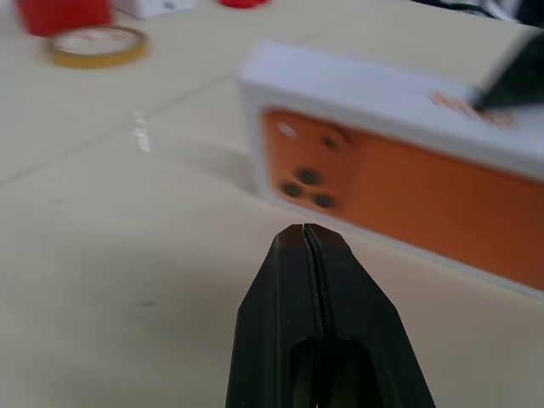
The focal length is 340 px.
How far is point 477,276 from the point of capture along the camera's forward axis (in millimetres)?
180

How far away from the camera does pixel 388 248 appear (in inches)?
7.75

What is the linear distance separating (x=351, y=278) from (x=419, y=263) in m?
0.139

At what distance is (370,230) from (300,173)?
0.051m

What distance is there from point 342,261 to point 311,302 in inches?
0.54

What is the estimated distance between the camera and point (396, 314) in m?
0.065

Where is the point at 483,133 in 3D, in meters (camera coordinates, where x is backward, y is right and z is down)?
(-0.130, 0.082, -0.028)

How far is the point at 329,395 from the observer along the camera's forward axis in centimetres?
6.6

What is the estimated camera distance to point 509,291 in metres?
0.179

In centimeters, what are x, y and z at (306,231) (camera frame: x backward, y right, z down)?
(-8.6, 0.9, 0.7)

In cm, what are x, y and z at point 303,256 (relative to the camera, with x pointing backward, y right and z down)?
(-7.2, 0.7, 1.1)

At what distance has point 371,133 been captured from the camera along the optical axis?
0.146m

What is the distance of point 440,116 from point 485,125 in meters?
0.017

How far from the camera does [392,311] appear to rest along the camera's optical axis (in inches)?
2.59

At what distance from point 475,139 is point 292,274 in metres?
0.105

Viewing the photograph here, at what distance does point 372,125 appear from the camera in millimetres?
143

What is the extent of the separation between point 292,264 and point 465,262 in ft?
0.471

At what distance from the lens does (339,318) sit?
0.061m
